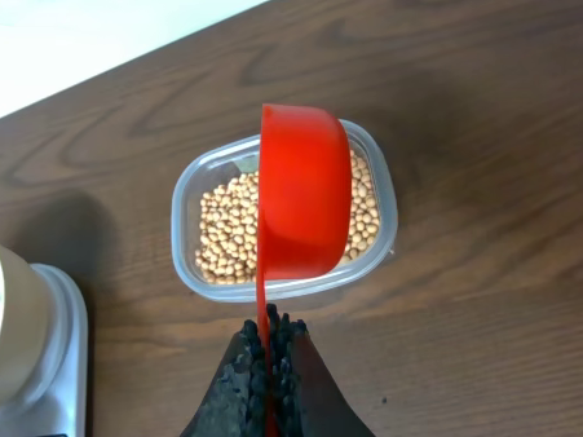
<question>Give the depth of the spot at column 98, row 84 relative to the camera.
A. 93.4 cm
B. 49.8 cm</question>
<answer>B</answer>
<question>Give the depth of the spot at column 9, row 110 relative to the camera.
A. 89.5 cm
B. 53.1 cm</question>
<answer>B</answer>
<question>Give the depth of the spot at column 82, row 387 relative to the camera.
A. 17.8 cm
B. 8.9 cm
C. 35.4 cm
D. 4.5 cm</question>
<answer>C</answer>
